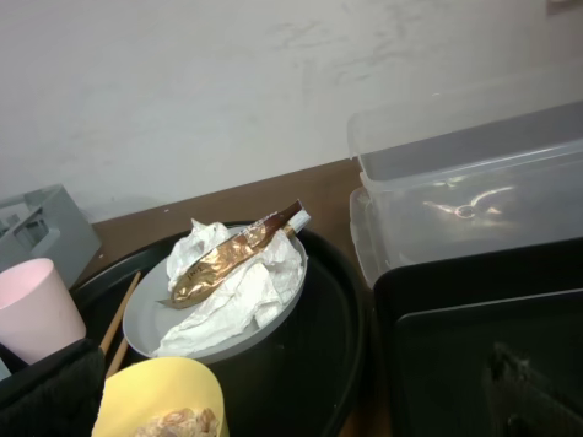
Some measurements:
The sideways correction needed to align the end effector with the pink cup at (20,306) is 9.1in to the left.
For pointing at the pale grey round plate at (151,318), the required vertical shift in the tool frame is down.
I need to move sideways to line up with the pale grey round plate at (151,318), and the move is 5.5in to the left.
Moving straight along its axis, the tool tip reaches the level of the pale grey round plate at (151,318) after 9.6in.
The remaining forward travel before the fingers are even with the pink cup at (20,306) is 7.8in.
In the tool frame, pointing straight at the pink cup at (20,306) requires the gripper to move down.
